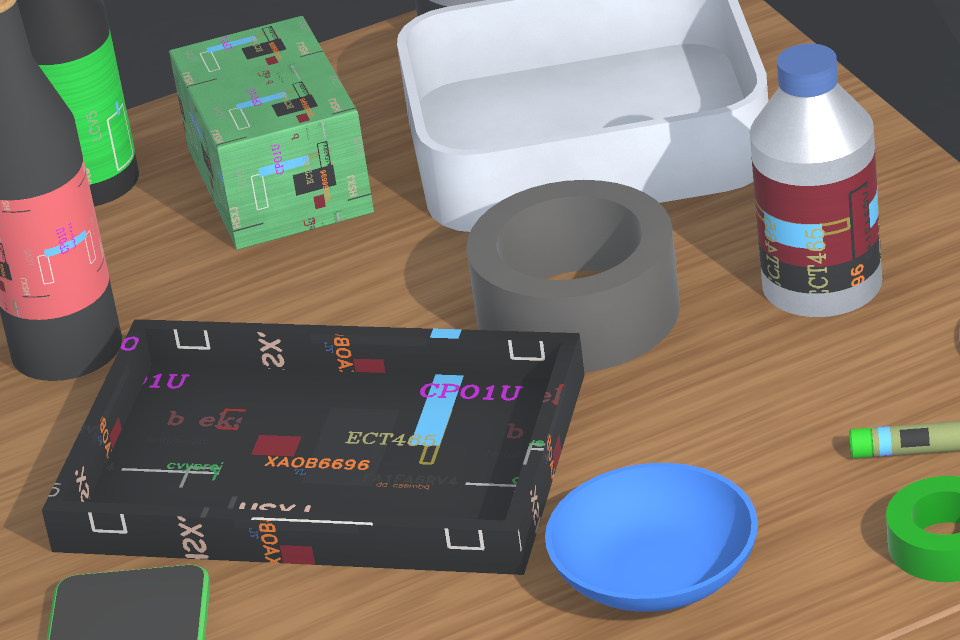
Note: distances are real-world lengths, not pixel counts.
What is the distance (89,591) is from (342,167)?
13.16 inches

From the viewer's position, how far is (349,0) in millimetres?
3357

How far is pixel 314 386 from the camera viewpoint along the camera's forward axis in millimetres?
1758

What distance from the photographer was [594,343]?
1.74 metres

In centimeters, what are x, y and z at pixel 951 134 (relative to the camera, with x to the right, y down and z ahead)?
(42.1, -16.6, 304.0)

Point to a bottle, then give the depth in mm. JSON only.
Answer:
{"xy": [815, 190], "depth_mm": 1716}

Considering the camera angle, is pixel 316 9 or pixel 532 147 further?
pixel 316 9

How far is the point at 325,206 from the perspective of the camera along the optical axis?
1.88 meters

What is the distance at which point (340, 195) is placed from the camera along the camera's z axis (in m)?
1.88

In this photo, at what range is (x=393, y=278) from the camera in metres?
1.83

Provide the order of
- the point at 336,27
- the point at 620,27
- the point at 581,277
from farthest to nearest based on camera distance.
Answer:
1. the point at 336,27
2. the point at 620,27
3. the point at 581,277

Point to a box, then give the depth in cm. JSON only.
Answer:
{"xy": [272, 132], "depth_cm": 184.1}

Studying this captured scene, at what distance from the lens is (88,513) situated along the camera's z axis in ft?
5.43

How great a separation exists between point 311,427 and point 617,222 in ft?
0.66

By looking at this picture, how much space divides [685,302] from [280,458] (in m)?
0.23

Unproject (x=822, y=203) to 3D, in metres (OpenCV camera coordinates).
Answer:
(0.173, -0.059, 1.720)

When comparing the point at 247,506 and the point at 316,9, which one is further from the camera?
the point at 316,9

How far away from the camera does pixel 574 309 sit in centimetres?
172.3

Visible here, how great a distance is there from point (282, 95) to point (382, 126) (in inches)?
4.12
